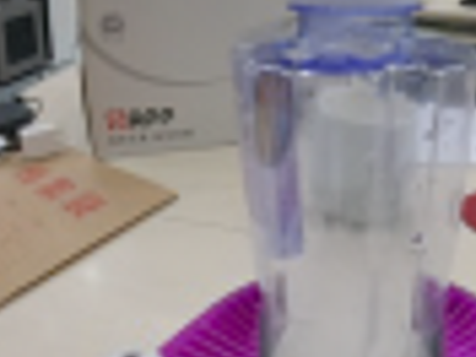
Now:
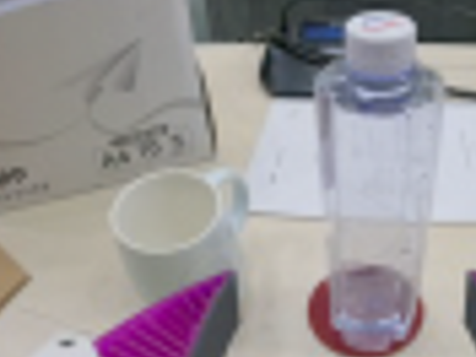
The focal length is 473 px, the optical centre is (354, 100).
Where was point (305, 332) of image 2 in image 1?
[461, 227]
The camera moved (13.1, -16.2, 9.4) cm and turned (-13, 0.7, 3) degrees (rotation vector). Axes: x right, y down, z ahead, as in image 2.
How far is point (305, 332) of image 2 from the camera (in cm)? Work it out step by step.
In image 1: (461, 227)
Lens distortion: too large to triangulate
Estimated depth ≈ 32.7 cm
